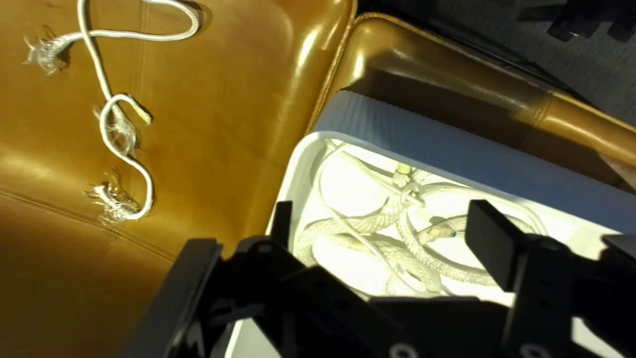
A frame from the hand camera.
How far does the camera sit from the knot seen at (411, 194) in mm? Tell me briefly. Depth: 411 mm.
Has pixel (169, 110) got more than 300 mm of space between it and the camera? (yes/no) Yes.
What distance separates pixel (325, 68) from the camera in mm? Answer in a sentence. Pixel (325, 68) sits about 391 mm away.
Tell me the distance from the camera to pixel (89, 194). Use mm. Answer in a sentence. I'd estimate 511 mm.
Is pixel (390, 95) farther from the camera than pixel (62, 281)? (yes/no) No.
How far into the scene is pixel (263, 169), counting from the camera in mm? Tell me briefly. Around 451 mm.
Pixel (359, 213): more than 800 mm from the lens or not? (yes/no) No.
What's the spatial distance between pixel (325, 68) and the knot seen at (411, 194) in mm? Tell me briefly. Somewhere around 169 mm.
